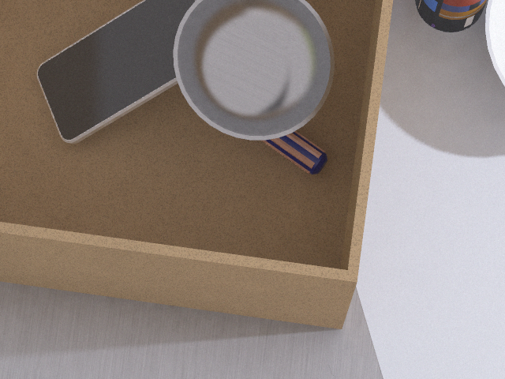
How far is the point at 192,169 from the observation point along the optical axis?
1233 mm

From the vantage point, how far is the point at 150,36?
1206 mm

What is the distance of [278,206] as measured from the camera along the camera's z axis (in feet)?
4.021

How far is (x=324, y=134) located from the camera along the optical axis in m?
1.240

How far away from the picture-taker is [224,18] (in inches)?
46.48

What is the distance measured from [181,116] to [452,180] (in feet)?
0.683

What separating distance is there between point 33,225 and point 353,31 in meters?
0.282

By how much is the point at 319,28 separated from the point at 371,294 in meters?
0.199

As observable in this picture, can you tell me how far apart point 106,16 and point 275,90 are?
0.162m

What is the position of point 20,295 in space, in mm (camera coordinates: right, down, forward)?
(-170, 78, 1211)

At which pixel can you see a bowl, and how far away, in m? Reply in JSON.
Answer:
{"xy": [254, 65], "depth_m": 1.184}

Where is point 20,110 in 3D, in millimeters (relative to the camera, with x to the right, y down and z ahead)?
(-174, -59, 1244)

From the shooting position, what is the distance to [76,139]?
122.3cm

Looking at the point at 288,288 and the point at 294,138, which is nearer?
the point at 288,288

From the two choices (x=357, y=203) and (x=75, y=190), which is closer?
(x=357, y=203)

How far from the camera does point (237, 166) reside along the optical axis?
1.233 m

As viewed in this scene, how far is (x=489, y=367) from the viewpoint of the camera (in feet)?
3.933
